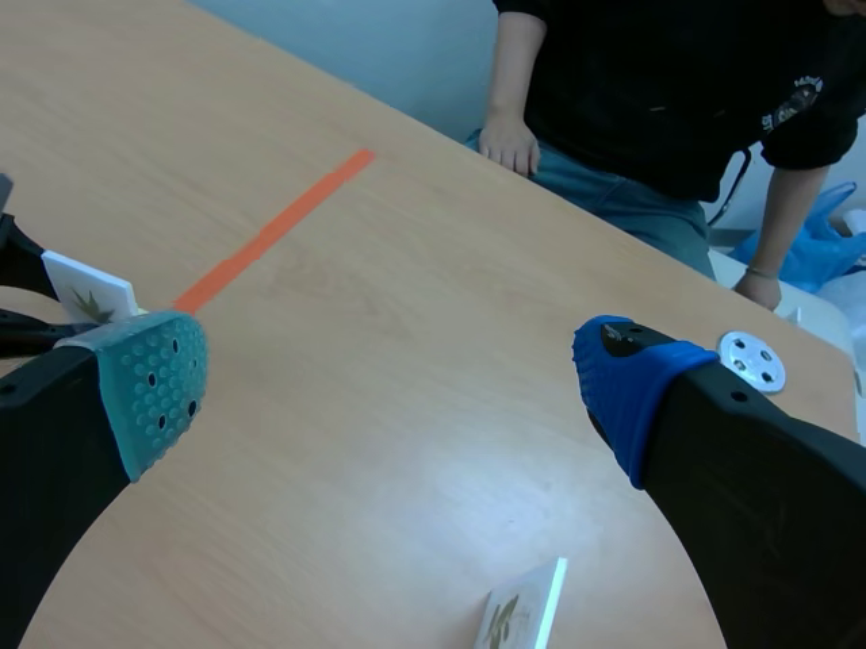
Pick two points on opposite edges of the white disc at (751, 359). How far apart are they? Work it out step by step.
Physical span ≈ 7.9 cm
Edges: (722, 337), (784, 383)
Span in the image = sqrt((784 - 722)^2 + (383 - 337)^2) = 77 px
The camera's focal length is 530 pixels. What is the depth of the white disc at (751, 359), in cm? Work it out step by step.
Depth = focal length * physical span / span in the image = 530 * 7.9 / 77 = 54.4 cm
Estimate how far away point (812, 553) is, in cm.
6.2
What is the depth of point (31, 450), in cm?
7.5
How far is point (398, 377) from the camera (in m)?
0.437
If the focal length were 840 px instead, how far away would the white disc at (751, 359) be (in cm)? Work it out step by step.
Depth = focal length * physical span / span in the image = 840 * 7.9 / 77 = 86.2 cm
